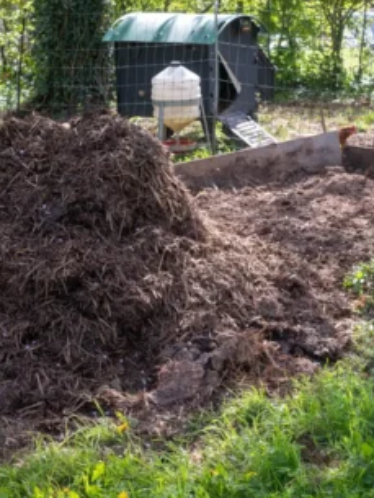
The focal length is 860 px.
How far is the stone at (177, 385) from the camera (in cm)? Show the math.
Edge pixels: (152, 401), (202, 361)
Actual size ~ 34.2 cm
Size in pixels = sqrt((202 - 152)**2 + (401 - 361)**2) = 64 px
Distance from the camera = focal length * actual size / size in pixels = 860 * 34.2 / 64 = 459.6 cm
